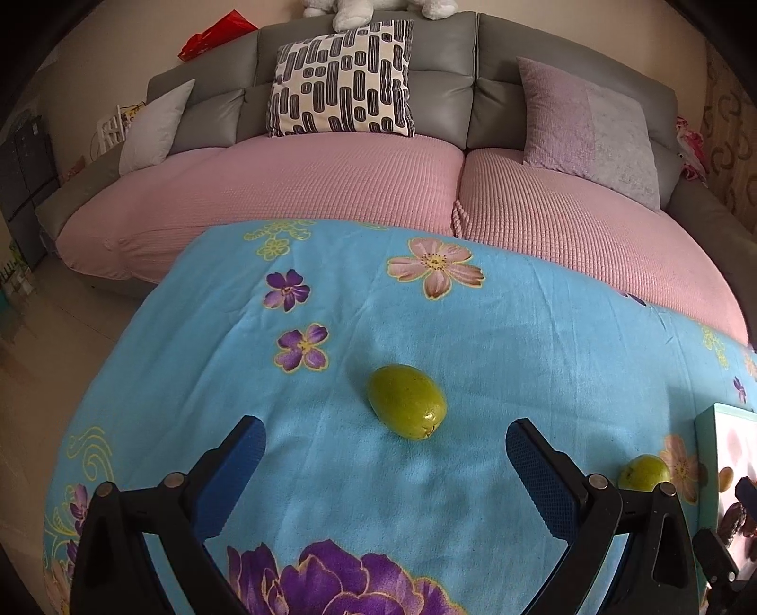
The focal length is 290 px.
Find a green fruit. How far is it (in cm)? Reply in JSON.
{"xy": [406, 401], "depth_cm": 15.8}
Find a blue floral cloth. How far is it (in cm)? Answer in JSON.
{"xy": [472, 331], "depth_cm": 21.8}
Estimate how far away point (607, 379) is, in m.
0.190
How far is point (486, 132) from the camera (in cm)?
63.3
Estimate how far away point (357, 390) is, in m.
0.188
